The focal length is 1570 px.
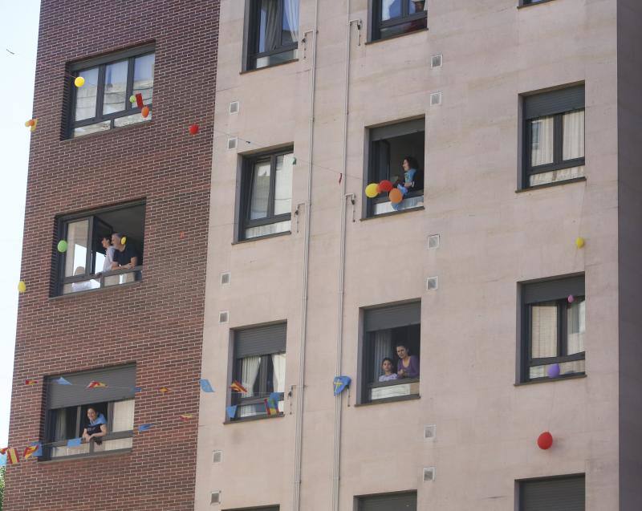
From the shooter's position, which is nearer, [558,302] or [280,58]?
[558,302]

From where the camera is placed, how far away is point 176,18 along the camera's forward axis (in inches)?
1259

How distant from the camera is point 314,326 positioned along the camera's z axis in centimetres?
2788

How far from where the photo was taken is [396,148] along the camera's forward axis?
2873 cm

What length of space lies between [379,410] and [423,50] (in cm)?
656

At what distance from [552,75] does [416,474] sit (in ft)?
23.2

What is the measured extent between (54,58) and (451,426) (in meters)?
13.2

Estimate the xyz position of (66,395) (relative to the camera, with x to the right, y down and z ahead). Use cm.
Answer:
(-506, 279, 3111)

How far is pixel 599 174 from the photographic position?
2539 cm

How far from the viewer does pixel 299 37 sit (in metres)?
30.0

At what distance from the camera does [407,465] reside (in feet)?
85.1

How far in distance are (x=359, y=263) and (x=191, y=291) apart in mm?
3824

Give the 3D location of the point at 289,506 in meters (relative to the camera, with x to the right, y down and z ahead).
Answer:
(-0.55, 4.34, 27.03)

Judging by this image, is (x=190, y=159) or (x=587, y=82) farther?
(x=190, y=159)

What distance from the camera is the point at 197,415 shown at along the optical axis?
94.9 ft

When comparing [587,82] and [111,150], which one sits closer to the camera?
[587,82]

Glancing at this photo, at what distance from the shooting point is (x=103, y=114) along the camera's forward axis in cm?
3275

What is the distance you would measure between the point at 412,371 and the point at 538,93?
5224 mm

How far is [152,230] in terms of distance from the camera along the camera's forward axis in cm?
3080

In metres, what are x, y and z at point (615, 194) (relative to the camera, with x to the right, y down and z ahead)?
(4.73, -0.98, 25.09)

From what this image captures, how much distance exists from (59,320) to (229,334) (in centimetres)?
427
